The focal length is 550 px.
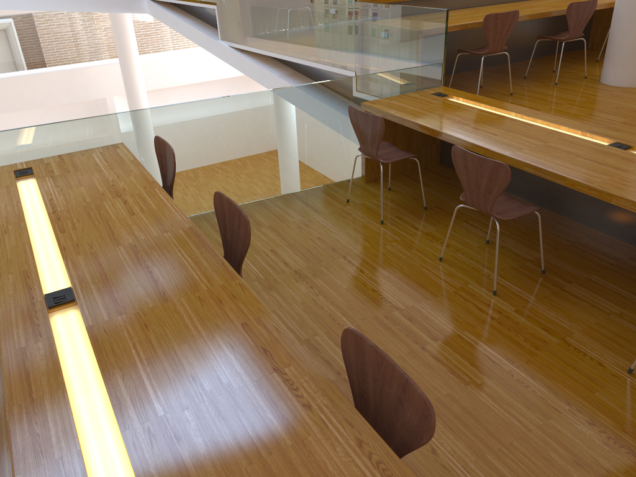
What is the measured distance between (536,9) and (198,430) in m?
5.10

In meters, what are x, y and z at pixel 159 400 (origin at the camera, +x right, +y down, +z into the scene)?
(-0.41, 0.42, 1.42)

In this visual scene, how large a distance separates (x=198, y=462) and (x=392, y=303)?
168 cm

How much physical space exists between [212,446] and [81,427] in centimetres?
36

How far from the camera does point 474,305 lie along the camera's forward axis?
2.73 meters

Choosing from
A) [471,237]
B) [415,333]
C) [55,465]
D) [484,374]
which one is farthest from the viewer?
[471,237]

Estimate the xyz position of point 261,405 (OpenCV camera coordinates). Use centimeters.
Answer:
(-14, 42, 139)

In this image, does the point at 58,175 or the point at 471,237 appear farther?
the point at 471,237

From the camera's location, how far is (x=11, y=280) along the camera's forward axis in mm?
1977

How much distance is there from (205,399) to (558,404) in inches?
56.7

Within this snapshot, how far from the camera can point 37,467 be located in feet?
4.10

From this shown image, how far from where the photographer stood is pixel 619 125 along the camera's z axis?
3912 millimetres

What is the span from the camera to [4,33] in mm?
12003

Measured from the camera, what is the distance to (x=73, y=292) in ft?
6.27

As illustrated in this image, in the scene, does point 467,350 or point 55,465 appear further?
point 467,350

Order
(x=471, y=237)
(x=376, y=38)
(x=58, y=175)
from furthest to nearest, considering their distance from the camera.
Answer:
(x=376, y=38), (x=471, y=237), (x=58, y=175)

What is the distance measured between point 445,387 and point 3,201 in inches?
86.4

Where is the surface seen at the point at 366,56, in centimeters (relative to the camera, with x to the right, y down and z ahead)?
(43, -161, 488)

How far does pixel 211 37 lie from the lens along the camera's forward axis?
7290 millimetres

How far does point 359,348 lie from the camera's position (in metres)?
1.48

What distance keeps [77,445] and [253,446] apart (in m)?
0.42

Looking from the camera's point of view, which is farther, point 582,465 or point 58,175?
point 58,175

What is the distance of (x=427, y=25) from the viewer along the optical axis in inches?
164
